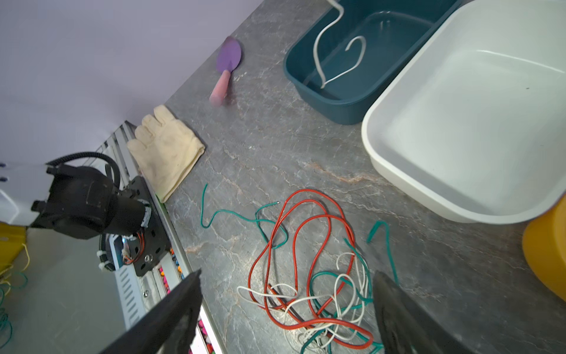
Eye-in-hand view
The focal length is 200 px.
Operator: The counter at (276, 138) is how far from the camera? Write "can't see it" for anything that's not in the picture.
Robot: About 35 centimetres.
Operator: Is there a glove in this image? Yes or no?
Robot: yes
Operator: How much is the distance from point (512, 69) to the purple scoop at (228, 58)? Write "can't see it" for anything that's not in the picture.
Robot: It comes to 51 centimetres.
